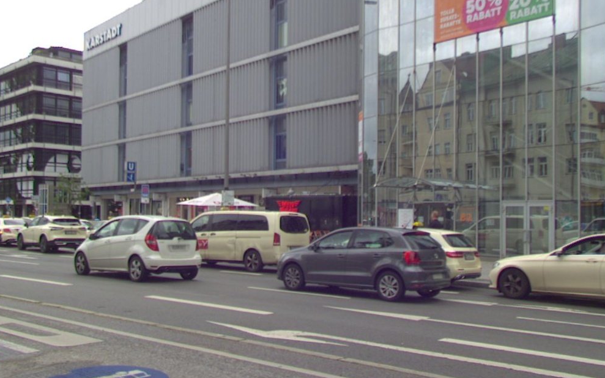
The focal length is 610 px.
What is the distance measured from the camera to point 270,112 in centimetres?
4257

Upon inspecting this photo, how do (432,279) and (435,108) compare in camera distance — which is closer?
(432,279)

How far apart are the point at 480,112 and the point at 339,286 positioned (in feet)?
45.0

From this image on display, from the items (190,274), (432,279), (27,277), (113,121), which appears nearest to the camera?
(432,279)

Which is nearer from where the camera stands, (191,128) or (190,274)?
(190,274)

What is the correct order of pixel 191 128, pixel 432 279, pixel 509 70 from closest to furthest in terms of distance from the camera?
pixel 432 279 < pixel 509 70 < pixel 191 128

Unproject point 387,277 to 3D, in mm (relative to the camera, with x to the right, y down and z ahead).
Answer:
(1619, 1667, 11854)

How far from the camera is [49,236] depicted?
82.7 ft

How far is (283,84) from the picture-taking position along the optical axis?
1643 inches

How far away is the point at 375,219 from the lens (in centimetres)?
2710

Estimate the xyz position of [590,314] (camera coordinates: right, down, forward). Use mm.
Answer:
(5177, 2217, 11423)

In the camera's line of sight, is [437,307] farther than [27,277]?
No

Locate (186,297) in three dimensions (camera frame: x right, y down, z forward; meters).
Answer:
(-2.35, 2.14, 12.20)

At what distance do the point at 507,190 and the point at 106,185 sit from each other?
44155mm

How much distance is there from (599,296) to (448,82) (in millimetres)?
17907

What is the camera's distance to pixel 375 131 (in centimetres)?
2718

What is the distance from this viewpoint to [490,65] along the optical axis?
25578 mm

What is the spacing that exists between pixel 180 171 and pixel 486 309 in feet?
135

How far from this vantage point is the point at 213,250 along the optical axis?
47.4 feet

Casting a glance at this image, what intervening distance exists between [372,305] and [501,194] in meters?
14.2

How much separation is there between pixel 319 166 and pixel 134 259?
24284mm

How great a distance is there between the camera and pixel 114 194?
59429 millimetres

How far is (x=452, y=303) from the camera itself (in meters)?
12.5
